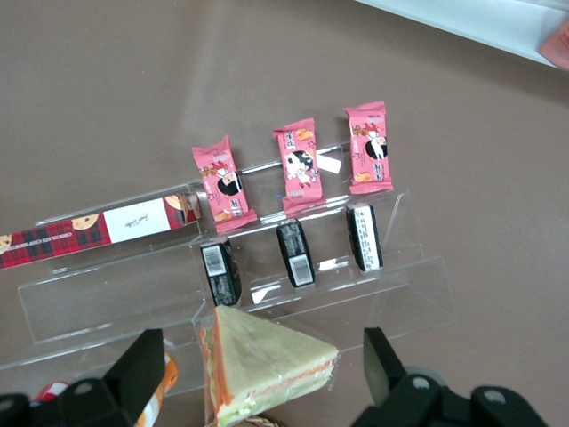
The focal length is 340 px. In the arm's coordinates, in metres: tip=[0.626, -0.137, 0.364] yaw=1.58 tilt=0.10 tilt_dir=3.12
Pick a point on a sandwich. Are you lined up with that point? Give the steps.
Sandwich: pixel (263, 364)
Going straight down, the gripper lands at: (280, 254)
Gap right in the image ≈ -0.015 m
Gap up in the image ≈ -0.088 m
Image right, in the arm's axes = (cos(yaw), sin(yaw)) = (cos(1.58), sin(1.58)) = (-0.009, 1.000)
Image up, in the arm's axes = (-sin(yaw), cos(yaw)) = (-1.000, -0.009)
Move = gap right × image right + gap up × image up = -0.015 × (-0.009, 1.000) + (-0.088) × (-1.000, -0.009) = (0.088, -0.014) m
Target = tip + move = (0.626, -0.137) + (0.088, -0.014) = (0.714, -0.151) m
Length of the move = √(0.088² + (-0.014)²) = 0.089 m
Lined up (within 0.02 m)? 0.089 ≥ 0.02, so no
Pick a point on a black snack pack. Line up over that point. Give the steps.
Black snack pack: pixel (293, 244)
Going straight down, the gripper lands at: (280, 254)
Gap right in the image ≈ 0.015 m
Gap up in the image ≈ 0.012 m
Image right, in the arm's axes = (cos(yaw), sin(yaw)) = (cos(1.58), sin(1.58)) = (-0.009, 1.000)
Image up, in the arm's axes = (-sin(yaw), cos(yaw)) = (-1.000, -0.009)
Move = gap right × image right + gap up × image up = 0.015 × (-0.009, 1.000) + 0.012 × (-1.000, -0.009) = (-0.012, 0.015) m
Target = tip + move = (0.626, -0.137) + (-0.012, 0.015) = (0.614, -0.122) m
Length of the move = √((-0.012)² + 0.015²) = 0.019 m
Lined up before the move (within 0.02 m)? 0.019 < 0.02, so yes
